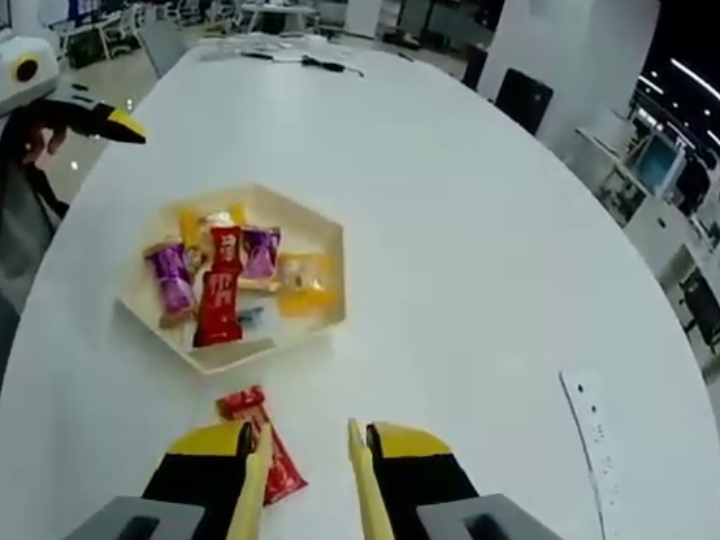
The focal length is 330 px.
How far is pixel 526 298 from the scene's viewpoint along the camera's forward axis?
0.388 meters

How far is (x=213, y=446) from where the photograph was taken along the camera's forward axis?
78 millimetres

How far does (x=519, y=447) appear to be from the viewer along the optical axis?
0.820ft

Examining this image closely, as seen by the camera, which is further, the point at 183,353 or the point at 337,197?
the point at 337,197

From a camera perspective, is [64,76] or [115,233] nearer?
[115,233]

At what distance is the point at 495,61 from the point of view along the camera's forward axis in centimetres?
241.1

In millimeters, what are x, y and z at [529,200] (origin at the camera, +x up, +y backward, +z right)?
(140, -594, 349)

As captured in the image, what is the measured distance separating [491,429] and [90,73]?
18.648 ft

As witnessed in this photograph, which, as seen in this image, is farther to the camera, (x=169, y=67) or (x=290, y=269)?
(x=169, y=67)

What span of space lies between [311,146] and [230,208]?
225 mm

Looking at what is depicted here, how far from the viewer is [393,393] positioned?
0.859ft

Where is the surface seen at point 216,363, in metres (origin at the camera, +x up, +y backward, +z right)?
(-0.066, -0.208, -0.100)

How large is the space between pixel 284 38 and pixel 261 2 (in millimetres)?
4755

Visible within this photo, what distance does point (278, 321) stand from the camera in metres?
0.262

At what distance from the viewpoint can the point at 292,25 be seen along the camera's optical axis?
13.410 feet

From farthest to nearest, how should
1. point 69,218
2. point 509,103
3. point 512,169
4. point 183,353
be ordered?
point 509,103
point 512,169
point 69,218
point 183,353

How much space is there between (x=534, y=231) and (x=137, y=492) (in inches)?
24.55

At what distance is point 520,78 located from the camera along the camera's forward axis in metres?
2.016

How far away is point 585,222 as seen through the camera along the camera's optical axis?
63.1cm

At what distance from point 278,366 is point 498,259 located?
325 millimetres

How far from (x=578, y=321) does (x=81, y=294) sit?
1.989 ft

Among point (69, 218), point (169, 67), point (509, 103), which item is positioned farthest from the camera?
point (509, 103)

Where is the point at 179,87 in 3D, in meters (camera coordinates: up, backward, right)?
(0.457, -0.621, -0.422)
